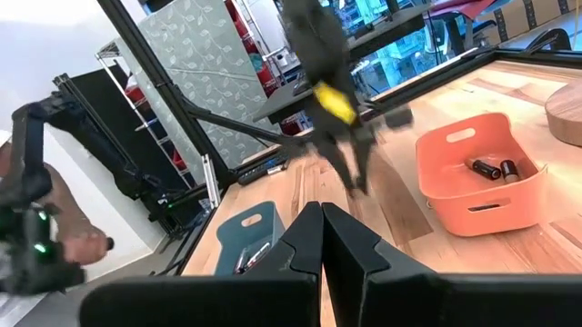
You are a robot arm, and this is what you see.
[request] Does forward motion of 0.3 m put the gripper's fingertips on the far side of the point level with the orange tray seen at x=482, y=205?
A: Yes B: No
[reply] A
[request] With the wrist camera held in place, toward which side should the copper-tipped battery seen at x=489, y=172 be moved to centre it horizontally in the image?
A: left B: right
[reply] A
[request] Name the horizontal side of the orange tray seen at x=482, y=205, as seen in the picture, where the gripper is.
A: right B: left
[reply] B
